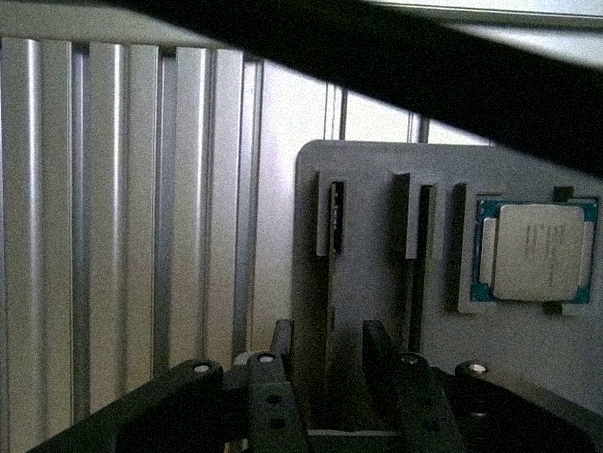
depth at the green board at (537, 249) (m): 0.163
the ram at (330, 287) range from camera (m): 0.159
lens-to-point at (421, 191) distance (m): 0.153
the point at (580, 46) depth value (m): 0.179
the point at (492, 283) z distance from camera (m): 0.165
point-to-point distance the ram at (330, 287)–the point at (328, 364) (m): 0.039
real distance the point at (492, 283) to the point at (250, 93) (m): 0.140
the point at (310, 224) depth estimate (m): 0.178
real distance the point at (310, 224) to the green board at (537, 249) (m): 0.100
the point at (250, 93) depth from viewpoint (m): 0.179
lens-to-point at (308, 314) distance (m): 0.182
